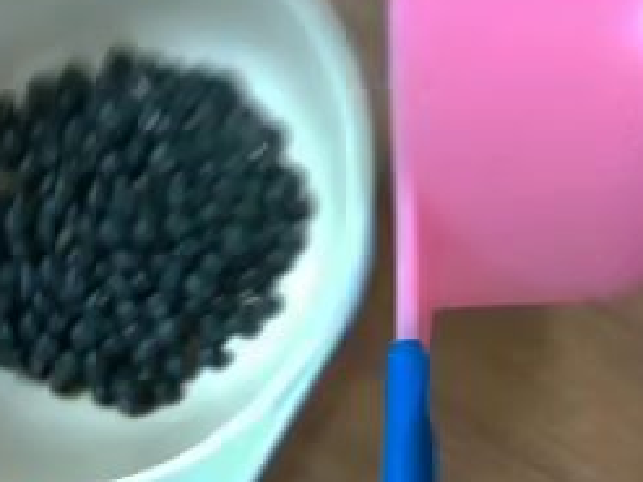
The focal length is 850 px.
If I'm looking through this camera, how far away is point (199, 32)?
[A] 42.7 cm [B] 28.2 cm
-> [B] 28.2 cm
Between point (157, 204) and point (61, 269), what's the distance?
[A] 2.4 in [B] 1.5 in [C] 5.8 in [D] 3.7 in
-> [B] 1.5 in
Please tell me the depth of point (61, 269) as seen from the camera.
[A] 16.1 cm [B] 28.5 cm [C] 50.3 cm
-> [B] 28.5 cm
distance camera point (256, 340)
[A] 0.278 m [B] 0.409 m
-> [A] 0.278 m
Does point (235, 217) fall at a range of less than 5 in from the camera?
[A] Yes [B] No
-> [B] No
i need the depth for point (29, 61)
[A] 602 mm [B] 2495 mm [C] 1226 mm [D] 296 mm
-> [D] 296 mm
